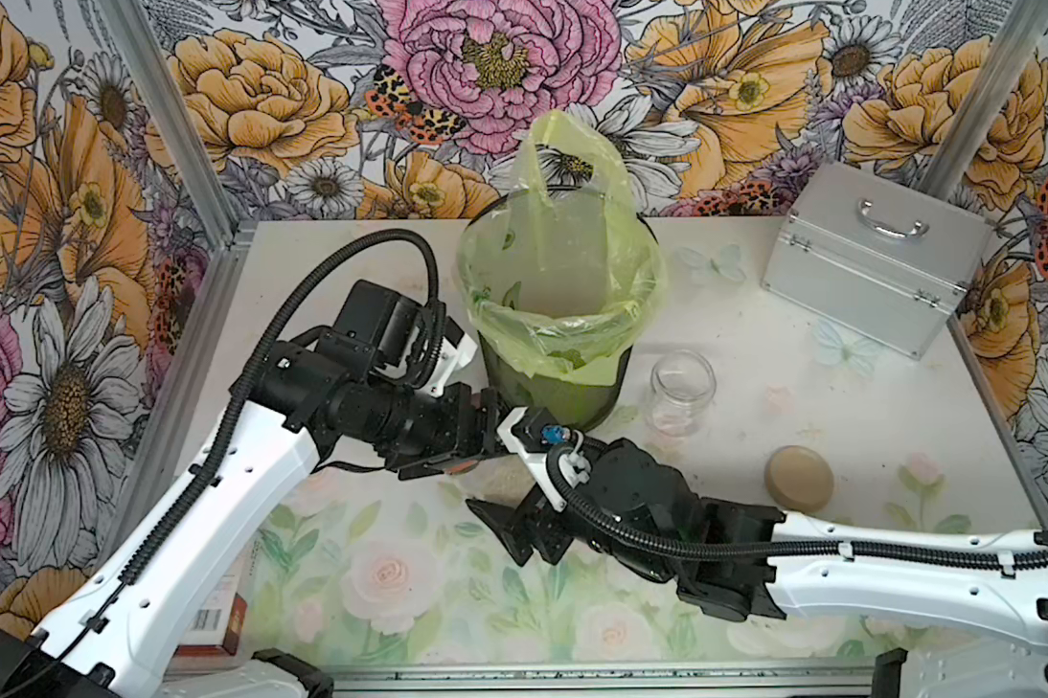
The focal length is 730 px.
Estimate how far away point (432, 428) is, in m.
0.642
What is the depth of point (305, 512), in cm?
91.5
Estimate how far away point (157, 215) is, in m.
1.075
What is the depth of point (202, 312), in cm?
118.4
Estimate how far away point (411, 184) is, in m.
1.218
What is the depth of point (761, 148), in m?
1.167
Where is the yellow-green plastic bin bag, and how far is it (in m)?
(562, 272), 0.987 m
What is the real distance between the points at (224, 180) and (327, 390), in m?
0.824
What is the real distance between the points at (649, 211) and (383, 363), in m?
0.756
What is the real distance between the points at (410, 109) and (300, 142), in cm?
19.5
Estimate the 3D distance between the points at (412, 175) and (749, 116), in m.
0.545
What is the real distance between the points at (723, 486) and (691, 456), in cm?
5.6
